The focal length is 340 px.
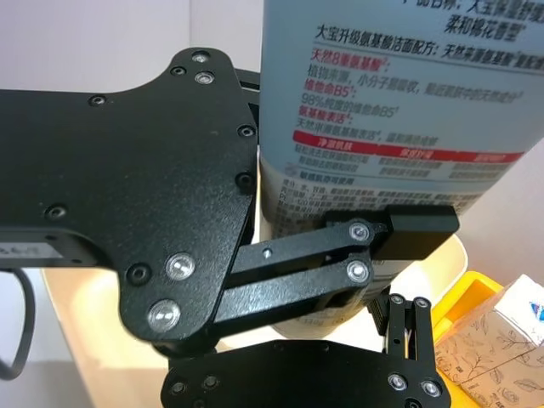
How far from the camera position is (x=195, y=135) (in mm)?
85

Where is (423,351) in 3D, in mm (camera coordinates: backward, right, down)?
(-128, 58, 57)

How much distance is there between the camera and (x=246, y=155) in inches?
3.26

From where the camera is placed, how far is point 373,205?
8.4cm

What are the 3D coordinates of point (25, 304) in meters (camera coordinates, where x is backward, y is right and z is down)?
(-0.309, -0.232, 0.094)

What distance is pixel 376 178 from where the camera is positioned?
0.08m

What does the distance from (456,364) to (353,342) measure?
91mm

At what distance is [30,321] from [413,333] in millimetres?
324

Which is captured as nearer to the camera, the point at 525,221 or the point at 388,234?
the point at 388,234

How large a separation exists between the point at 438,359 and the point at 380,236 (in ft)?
0.94

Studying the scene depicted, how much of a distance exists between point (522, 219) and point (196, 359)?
31.8 cm

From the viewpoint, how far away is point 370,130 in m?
0.07

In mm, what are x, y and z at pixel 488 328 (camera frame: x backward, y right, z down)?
(-258, 168, 97)

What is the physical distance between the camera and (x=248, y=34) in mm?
506

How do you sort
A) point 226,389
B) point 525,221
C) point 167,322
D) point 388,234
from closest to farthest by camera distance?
1. point 167,322
2. point 388,234
3. point 226,389
4. point 525,221

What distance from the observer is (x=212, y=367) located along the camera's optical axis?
0.370ft

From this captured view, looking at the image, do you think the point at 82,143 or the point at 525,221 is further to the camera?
the point at 525,221

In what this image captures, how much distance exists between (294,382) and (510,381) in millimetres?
249

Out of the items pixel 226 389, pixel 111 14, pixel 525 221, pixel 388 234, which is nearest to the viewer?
pixel 388 234

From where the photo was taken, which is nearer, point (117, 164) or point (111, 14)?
point (117, 164)

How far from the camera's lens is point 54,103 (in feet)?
0.28

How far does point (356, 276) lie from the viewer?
0.279 ft

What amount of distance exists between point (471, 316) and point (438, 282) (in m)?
0.06
